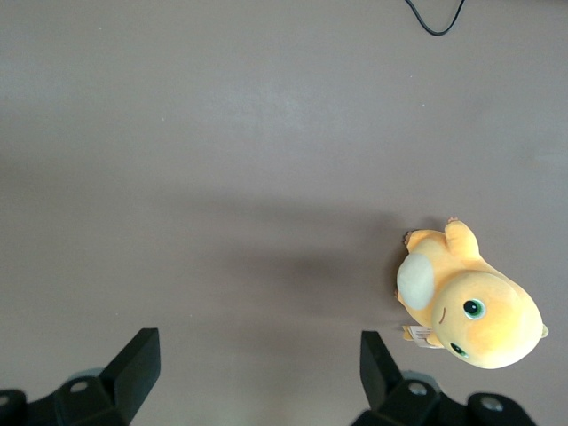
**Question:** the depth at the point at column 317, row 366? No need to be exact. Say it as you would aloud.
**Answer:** six hundred thirty-five millimetres

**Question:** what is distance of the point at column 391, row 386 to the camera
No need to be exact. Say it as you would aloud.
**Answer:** one hundred seven millimetres

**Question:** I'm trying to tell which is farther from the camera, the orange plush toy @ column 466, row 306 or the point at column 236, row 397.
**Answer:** the point at column 236, row 397

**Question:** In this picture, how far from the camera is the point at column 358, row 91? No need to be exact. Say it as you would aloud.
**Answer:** five hundred forty-two millimetres

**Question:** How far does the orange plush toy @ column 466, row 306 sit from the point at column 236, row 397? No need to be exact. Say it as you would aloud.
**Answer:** four hundred forty-three millimetres

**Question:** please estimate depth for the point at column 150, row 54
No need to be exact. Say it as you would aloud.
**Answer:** five hundred twenty-nine millimetres

